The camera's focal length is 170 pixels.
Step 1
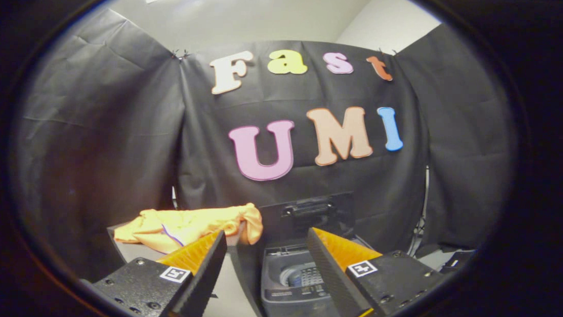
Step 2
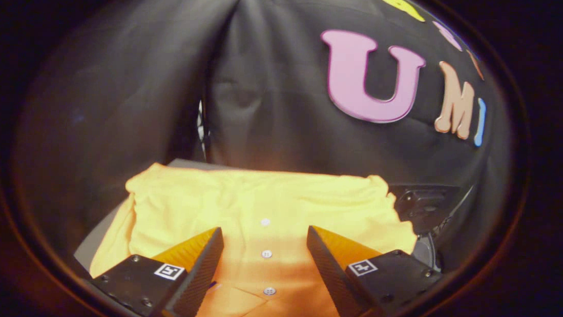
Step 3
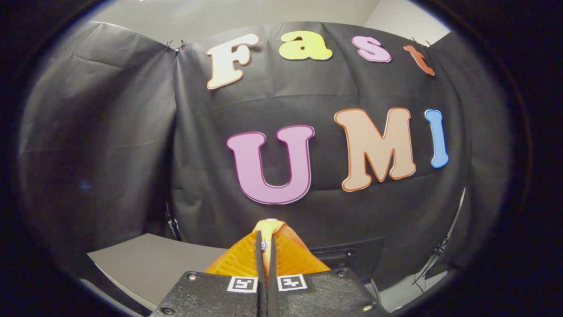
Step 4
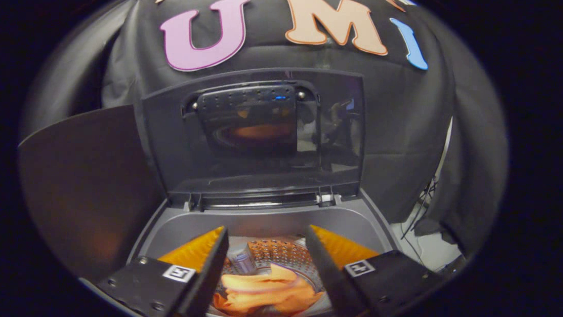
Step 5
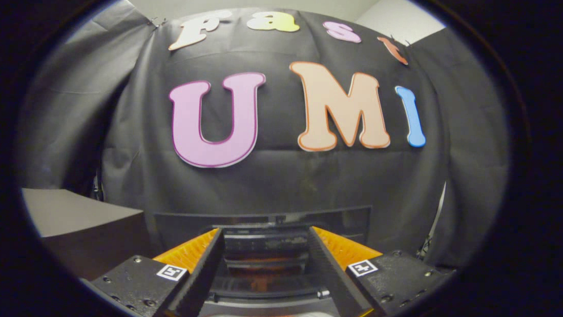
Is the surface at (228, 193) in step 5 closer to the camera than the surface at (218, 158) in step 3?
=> Yes.
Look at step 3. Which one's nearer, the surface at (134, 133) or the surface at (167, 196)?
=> The surface at (134, 133).
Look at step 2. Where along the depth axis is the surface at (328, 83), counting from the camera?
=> 15.8 inches.
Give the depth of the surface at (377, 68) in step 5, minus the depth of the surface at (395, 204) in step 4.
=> -6.2 inches.
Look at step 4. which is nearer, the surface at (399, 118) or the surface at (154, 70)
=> The surface at (154, 70).
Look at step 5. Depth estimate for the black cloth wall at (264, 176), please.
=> 17.2 inches.
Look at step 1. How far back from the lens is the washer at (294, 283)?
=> 13.9 inches.
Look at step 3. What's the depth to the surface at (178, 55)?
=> 24.5 inches.
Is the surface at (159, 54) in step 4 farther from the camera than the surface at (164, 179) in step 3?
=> No.
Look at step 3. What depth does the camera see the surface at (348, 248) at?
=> 13.2 inches.
